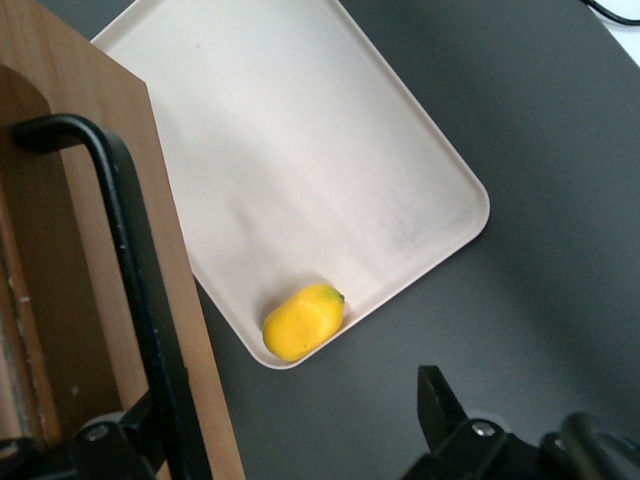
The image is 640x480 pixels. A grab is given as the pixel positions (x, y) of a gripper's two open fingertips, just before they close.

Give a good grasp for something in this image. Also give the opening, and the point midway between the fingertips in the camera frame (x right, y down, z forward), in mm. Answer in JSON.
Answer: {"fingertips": [[284, 287], [329, 347]], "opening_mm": 71, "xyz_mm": [-17, 73, 367]}

